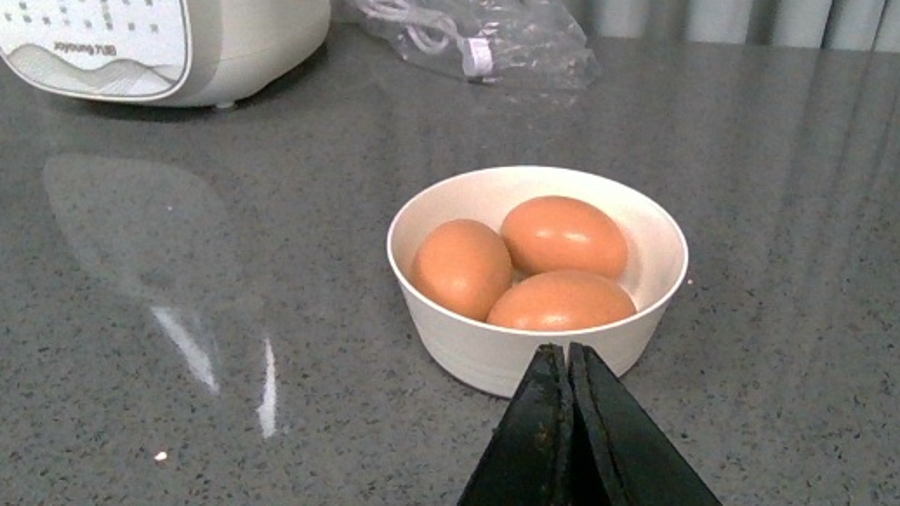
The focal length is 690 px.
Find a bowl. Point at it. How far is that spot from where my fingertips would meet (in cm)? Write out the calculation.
Where the fingertips would meet: at (547, 366), depth ≈ 10.0 cm
Bowl: at (485, 357), depth ≈ 23.9 cm
Forward = object depth - fingertip depth = 23.9 - 10.0 = 13.9 cm
Right of the fingertips ≈ -1.0 cm
Down from the fingertips ≈ 2.8 cm
Distance = sqrt(forward^2 + right^2 + down^2) = sqrt(13.9^2 + (-1.0)^2 + 2.8^2) = 14.2 cm
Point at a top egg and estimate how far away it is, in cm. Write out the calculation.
Position in the image: (551, 232)
Edges: (500, 232), (624, 239)
Size in pixels = sqrt((624 - 500)^2 + (239 - 232)^2) = 124 px
Actual size ≈ 5.3 cm
Distance = focal length * actual size / size in pixels = 690 * 5.3 / 124 = 29.5 cm
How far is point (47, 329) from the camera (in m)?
0.29
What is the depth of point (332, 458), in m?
0.24
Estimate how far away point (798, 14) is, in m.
0.65
